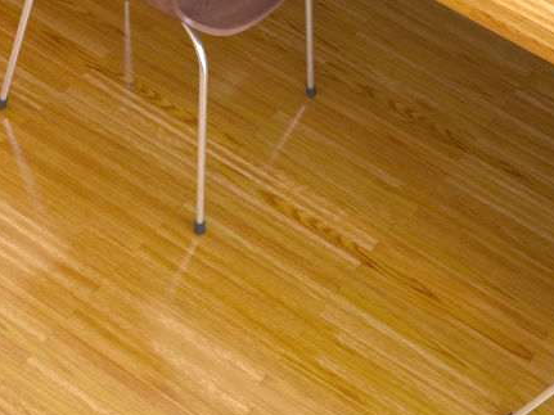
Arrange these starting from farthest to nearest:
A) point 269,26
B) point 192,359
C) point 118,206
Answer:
point 269,26 > point 118,206 > point 192,359

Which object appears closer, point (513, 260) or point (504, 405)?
point (504, 405)

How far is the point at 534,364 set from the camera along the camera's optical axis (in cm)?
182

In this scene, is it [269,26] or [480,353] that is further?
[269,26]

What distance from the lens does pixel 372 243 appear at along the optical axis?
1.89 metres

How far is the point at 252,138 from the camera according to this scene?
1972mm

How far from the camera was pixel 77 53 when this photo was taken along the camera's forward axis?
79.3 inches

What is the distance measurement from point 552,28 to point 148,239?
754 millimetres

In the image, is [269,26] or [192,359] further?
[269,26]

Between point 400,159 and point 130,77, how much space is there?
1.63ft

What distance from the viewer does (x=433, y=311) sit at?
1.84 m

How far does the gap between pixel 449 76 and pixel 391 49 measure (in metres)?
0.12

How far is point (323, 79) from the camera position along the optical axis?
207cm

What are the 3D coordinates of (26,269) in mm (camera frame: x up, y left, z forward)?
(-95, 389, 1766)

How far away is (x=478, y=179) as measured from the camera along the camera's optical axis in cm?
200

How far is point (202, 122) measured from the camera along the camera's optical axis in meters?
1.67

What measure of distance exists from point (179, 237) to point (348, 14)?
23.9 inches

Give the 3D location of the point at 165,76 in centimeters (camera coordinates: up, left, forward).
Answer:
(23, 20, 202)

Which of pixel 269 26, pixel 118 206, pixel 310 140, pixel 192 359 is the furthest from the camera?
pixel 269 26

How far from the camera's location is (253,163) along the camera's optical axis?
194 centimetres

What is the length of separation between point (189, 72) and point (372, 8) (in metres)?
0.40

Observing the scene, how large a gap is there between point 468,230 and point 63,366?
2.33ft

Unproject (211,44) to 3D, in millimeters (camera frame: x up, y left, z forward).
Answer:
(300, 120, 2075)
